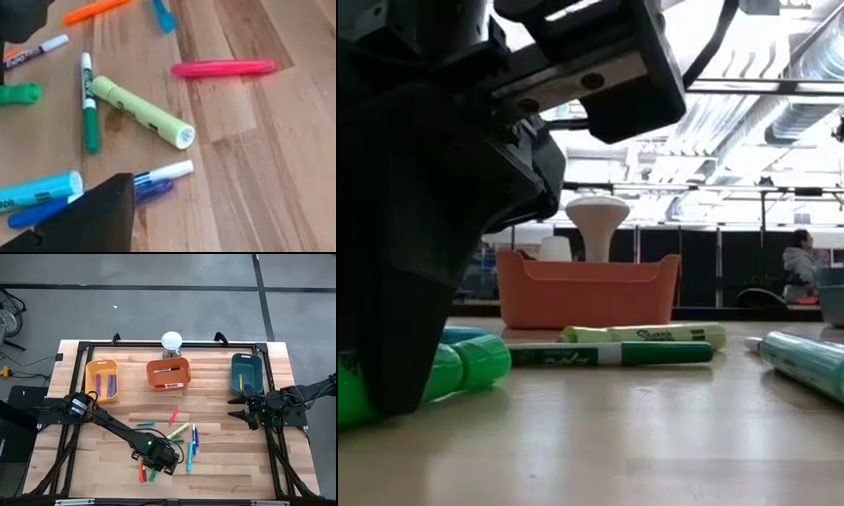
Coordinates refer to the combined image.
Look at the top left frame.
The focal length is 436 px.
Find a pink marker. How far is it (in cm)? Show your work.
Position in the image: (222, 69)
Endpoints: (172, 70), (277, 66)
Size in the image = sqrt((277 - 172)**2 + (70 - 66)**2) = 105 px
Physical size ~ 9.0 cm
Distance from the camera = focal length * physical size / size in the image = 436 * 9.0 / 105 = 37.4 cm
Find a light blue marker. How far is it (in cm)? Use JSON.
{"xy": [7, 201], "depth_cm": 31.5}
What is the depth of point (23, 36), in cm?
36.6
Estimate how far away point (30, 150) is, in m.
0.368
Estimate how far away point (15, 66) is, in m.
0.478
